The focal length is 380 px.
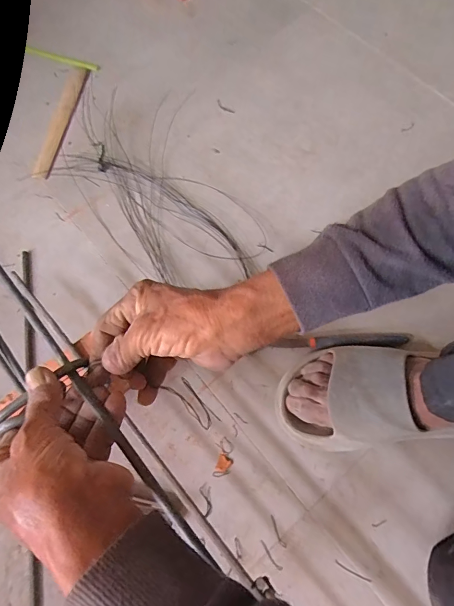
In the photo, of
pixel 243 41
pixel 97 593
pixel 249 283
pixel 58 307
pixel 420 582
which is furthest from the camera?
pixel 243 41

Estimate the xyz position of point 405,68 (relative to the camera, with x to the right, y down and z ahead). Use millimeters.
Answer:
(302, -397, 648)

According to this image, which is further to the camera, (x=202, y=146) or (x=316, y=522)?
(x=202, y=146)

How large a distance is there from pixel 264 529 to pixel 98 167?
545 millimetres

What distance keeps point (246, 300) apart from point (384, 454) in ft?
0.99

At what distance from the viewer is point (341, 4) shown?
75.0 centimetres

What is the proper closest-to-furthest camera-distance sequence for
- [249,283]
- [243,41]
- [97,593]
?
[97,593] → [249,283] → [243,41]

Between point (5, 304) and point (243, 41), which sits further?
point (243, 41)

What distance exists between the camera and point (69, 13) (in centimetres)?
70.1

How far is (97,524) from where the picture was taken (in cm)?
19.4

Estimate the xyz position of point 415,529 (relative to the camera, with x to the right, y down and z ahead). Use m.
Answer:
(0.209, 0.250, 0.422)

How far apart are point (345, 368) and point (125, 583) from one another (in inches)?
12.41

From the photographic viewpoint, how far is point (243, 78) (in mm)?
656

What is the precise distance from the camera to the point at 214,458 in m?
0.45

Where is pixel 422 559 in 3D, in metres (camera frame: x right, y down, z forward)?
(0.210, 0.275, 0.411)

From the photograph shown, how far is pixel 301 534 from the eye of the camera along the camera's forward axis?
16.64 inches

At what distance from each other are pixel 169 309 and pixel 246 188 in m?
0.36

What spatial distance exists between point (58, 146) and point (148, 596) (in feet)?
2.04

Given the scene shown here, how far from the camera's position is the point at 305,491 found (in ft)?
1.43

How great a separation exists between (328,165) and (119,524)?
552 millimetres

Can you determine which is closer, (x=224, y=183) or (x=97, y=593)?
(x=97, y=593)

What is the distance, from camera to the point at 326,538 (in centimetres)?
42.0

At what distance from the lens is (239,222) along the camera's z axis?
56.0 centimetres
